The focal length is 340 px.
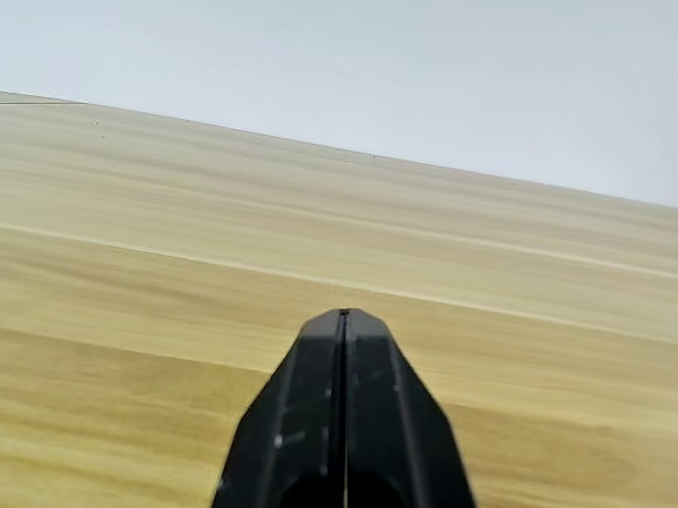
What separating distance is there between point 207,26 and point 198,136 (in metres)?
0.17

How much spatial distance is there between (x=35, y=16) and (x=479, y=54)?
2.141ft

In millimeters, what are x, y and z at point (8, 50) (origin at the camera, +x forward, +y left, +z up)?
(536, 506, 312)

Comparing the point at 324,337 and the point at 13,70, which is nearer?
the point at 324,337

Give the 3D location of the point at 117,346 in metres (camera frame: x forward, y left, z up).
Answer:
(0.140, 0.092, -0.039)

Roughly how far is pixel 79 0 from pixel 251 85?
0.26 metres

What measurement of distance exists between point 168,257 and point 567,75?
1.984 ft

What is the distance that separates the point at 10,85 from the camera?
55.1 centimetres

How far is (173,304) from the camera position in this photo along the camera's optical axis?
0.543 feet

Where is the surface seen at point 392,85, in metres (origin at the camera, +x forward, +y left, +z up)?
(0.540, -0.080, 0.253)

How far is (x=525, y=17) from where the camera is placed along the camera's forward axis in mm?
503

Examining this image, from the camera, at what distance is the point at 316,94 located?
1.800ft

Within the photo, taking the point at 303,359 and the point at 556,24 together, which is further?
the point at 556,24

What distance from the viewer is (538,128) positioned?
21.76 inches

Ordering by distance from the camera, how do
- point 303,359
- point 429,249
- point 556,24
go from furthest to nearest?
point 556,24 > point 429,249 > point 303,359

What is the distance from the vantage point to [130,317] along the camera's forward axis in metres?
0.15

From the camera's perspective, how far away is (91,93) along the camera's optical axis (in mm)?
559

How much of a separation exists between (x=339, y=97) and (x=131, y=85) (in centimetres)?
31.7

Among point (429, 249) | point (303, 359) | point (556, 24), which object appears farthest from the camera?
point (556, 24)

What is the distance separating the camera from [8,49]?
0.54 metres

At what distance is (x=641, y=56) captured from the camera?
1.683 ft

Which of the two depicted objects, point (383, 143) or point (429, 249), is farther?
point (383, 143)

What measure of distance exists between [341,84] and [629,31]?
41.6 cm
